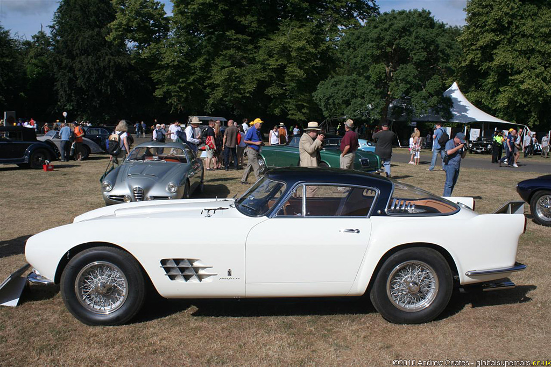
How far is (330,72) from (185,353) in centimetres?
3228

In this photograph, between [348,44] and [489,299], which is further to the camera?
[348,44]

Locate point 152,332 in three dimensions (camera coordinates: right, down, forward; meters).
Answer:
(-1.09, 1.32, 3.95)

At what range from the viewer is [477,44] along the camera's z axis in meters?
35.1

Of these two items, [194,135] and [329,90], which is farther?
[329,90]

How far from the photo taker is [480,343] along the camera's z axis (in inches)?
151

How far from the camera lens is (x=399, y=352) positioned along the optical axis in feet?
12.1

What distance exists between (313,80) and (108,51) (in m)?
23.7

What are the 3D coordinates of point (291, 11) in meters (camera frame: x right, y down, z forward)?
(1.14, -12.43, 32.22)

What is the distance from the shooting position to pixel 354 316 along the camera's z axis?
437cm

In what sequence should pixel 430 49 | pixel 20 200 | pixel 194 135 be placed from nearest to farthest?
1. pixel 20 200
2. pixel 194 135
3. pixel 430 49

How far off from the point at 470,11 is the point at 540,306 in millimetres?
36779

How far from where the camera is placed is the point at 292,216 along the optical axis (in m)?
4.16

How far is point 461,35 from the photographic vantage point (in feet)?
120

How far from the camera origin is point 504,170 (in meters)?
18.3

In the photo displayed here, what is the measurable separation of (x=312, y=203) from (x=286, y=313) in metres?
1.13

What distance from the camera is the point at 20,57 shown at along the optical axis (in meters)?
52.9

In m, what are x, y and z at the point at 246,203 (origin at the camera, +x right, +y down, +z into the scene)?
(-0.30, 0.20, 4.60)

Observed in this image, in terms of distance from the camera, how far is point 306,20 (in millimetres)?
32188

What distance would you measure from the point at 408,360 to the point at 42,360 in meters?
2.87

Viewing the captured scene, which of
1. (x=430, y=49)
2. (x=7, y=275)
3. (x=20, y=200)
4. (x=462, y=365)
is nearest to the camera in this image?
(x=462, y=365)

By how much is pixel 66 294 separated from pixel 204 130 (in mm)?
20469
